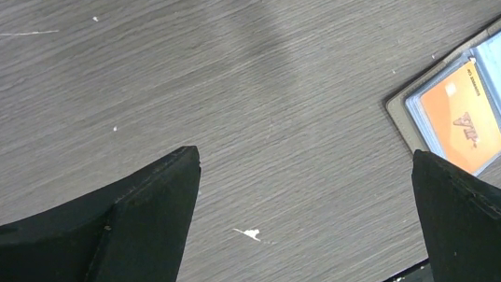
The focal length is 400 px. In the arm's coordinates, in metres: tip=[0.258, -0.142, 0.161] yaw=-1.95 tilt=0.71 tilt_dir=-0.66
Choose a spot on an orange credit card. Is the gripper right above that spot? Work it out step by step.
Orange credit card: at (455, 104)
Spot straight below the gripper: (259, 91)
Offset right in the image ≈ 0.152 m
Offset up in the image ≈ -0.013 m
Image right, in the arm's axes = (cos(yaw), sin(yaw)) = (cos(-1.95), sin(-1.95)) = (-0.370, -0.929)
Image up, in the arm's axes = (-sin(yaw), cos(yaw)) = (0.929, -0.370)
Move = offset right × image right + offset up × image up = 0.152 × (-0.370, -0.929) + (-0.013) × (0.929, -0.370) = (-0.068, -0.136) m
Goal = tip + move = (0.258, -0.142) + (-0.068, -0.136) = (0.190, -0.278) m
Length of the move = √((-0.068)² + (-0.136)²) = 0.152 m
Lined up (within 0.02 m)? 0.152 ≥ 0.02, so no
